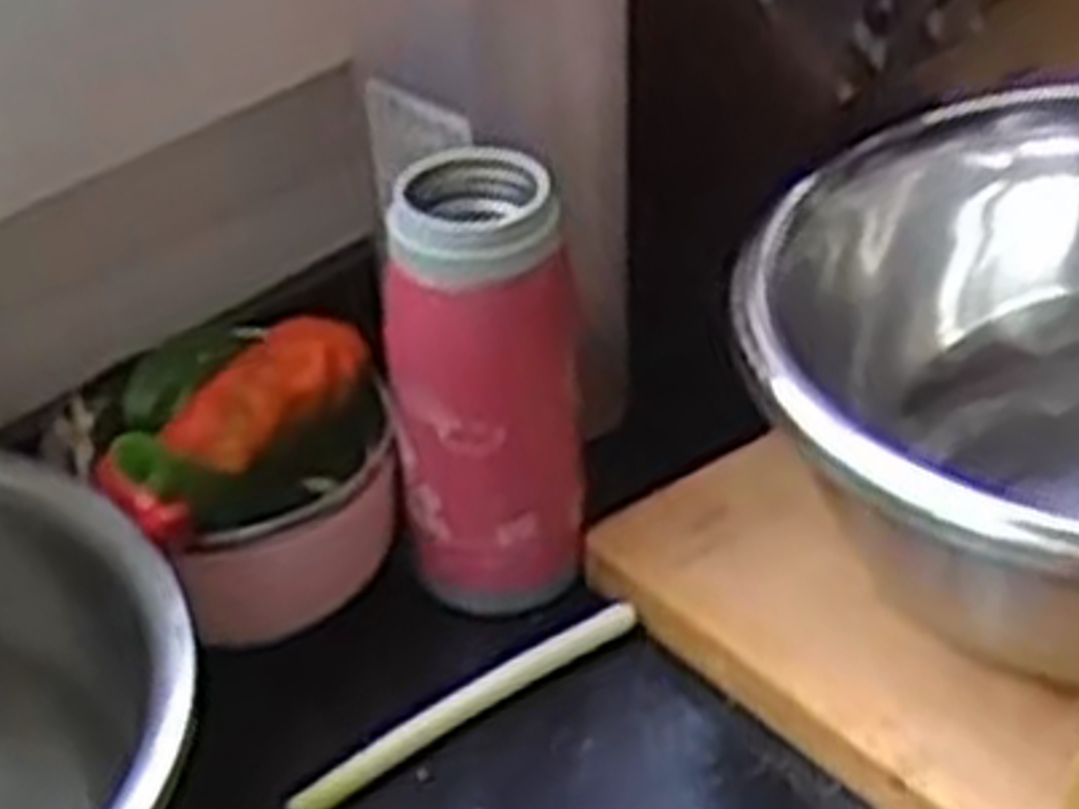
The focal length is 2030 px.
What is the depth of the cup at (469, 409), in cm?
75.6
